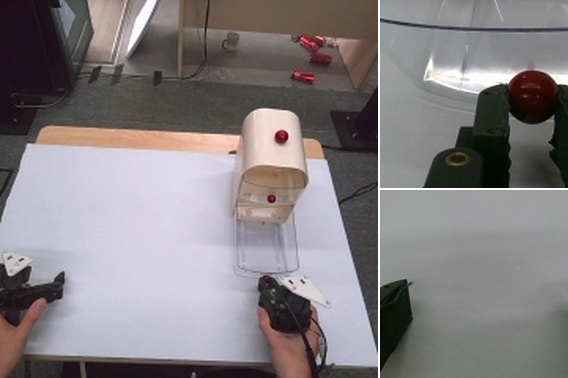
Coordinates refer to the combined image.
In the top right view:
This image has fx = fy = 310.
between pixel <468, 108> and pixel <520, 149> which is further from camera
pixel <468, 108>

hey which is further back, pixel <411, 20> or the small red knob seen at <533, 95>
pixel <411, 20>

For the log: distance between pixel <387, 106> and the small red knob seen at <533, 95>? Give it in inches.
roughly 3.2 inches

